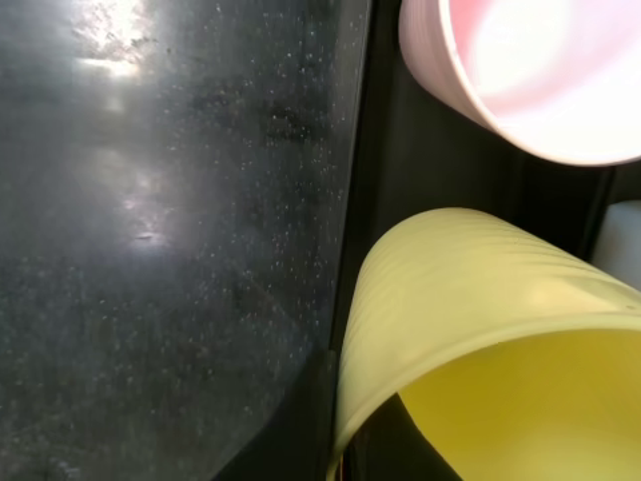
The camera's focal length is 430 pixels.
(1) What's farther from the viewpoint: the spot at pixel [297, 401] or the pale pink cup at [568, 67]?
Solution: pale pink cup at [568, 67]
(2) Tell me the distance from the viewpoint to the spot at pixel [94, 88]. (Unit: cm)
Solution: 16.8
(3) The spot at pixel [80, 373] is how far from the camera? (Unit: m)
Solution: 0.209
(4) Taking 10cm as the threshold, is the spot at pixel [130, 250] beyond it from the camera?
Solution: yes
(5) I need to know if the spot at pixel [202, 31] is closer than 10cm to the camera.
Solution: no
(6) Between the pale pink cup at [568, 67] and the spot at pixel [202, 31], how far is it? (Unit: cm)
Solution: 13.8
